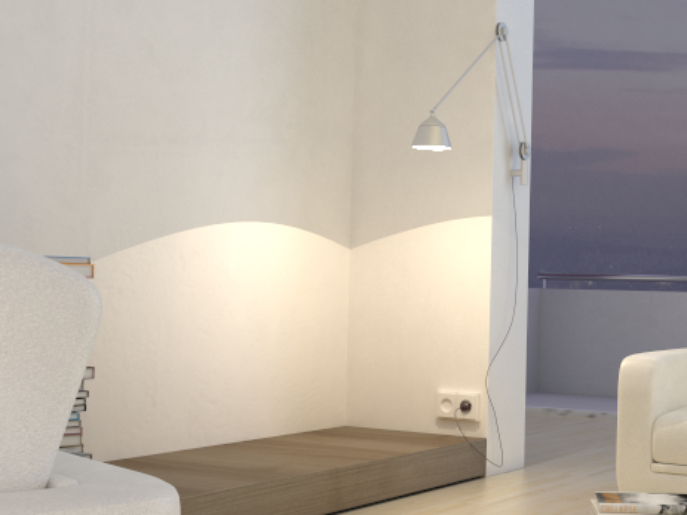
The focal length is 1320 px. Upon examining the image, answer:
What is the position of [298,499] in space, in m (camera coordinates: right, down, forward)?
(-0.14, 0.80, 4.37)

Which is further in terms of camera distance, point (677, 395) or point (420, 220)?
point (420, 220)

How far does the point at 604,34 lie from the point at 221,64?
7.62 metres

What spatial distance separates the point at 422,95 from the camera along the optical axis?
5.66 m

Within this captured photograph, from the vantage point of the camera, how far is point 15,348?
1454 mm

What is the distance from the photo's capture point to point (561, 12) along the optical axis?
12.0 meters

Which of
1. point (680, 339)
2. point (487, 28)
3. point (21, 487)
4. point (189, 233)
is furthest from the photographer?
point (680, 339)

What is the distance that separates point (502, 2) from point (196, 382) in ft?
6.64

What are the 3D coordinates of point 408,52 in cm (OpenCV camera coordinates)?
(28, -89, 571)

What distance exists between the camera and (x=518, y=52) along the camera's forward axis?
564 cm

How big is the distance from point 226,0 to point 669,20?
790cm

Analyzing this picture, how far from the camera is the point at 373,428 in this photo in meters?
5.76

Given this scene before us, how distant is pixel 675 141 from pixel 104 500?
11303 mm

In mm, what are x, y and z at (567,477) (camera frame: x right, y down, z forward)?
(940, 922, 5465)

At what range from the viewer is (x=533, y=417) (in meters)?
7.87

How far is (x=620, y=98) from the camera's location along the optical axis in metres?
12.1

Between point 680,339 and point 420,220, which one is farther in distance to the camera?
point 680,339

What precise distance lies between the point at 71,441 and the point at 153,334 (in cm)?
96

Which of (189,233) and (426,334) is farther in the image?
(426,334)

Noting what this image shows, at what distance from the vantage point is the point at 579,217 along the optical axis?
39.4 feet

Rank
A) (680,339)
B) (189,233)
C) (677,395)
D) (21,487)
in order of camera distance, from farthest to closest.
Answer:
1. (680,339)
2. (189,233)
3. (677,395)
4. (21,487)

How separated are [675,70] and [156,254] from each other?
838cm

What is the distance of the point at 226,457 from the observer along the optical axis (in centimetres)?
476
